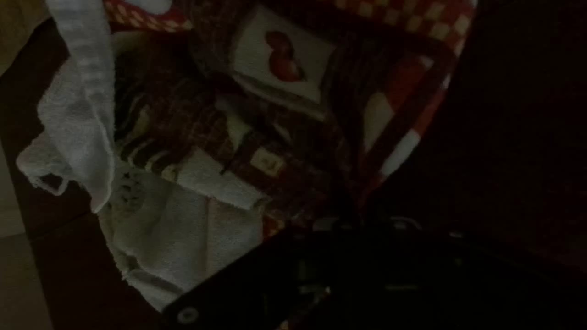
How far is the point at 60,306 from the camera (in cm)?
37.2

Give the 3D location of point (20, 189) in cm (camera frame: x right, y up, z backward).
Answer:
(-32.1, -2.6, -39.3)

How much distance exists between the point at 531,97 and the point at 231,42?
14.2 cm

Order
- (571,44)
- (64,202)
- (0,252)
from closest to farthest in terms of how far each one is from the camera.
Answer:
(571,44) → (64,202) → (0,252)

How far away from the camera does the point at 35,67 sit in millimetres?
353

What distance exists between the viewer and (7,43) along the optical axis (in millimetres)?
361

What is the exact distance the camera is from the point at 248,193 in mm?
175

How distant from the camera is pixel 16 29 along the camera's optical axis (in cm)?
35.0

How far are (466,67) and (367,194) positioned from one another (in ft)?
0.256

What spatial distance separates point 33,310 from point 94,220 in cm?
142.6

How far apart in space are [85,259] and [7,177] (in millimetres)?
1552

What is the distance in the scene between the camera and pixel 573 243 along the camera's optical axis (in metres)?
0.149

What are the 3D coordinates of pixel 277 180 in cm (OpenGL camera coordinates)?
(-0.9, -0.7, -17.3)

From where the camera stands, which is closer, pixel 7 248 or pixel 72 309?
pixel 72 309

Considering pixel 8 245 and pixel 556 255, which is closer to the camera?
pixel 556 255

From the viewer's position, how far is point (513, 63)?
15.2cm

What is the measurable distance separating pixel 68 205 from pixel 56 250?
6.1 cm

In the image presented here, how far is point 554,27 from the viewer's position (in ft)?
0.474

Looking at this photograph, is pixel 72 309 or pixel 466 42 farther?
pixel 72 309

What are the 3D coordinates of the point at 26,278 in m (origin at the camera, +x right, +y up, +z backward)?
(-1.093, -0.454, -1.370)

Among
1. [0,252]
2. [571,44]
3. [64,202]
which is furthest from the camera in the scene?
[0,252]

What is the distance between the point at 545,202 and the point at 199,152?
0.169 m

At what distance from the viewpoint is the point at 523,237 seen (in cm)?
15.7
